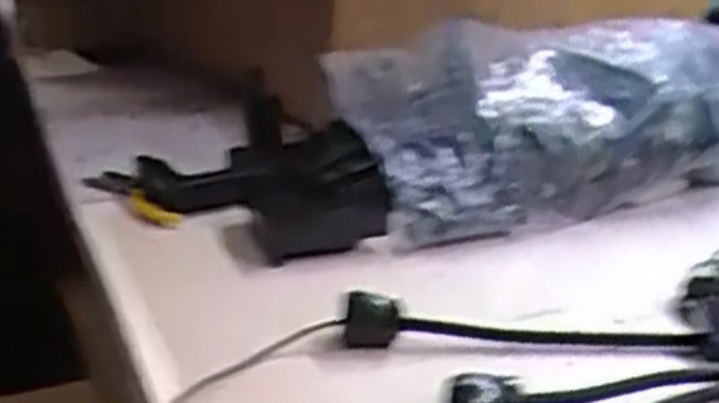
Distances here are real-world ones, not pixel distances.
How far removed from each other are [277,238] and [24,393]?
62.2 cm

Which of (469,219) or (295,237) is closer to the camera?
(469,219)

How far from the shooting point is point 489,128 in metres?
0.681

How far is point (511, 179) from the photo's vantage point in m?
0.698

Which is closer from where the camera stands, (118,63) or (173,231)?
(173,231)

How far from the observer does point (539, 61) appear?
2.485 feet

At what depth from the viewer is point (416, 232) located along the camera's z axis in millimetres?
663

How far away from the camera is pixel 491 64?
0.747 metres

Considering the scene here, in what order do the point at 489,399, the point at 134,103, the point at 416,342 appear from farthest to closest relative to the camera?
the point at 134,103 → the point at 416,342 → the point at 489,399

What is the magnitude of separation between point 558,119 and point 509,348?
21.4 centimetres

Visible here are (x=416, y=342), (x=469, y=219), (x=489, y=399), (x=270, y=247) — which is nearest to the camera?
(x=489, y=399)

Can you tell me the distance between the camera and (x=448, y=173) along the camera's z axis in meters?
0.664

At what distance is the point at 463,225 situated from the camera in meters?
0.673

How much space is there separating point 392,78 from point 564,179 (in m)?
0.161

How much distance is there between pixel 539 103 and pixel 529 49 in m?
0.075

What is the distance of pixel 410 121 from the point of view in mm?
722

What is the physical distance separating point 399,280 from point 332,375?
0.141 metres

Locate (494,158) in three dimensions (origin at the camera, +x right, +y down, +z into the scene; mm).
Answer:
(89, -28, 683)

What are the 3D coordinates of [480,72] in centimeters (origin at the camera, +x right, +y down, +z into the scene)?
(8.6, -9.3, 74.4)

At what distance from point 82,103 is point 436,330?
60.3cm

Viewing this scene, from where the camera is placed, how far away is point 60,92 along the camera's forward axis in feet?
3.561

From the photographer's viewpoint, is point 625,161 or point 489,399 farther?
point 625,161

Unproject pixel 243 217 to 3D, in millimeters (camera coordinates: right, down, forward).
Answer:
(-80, 11, 721)
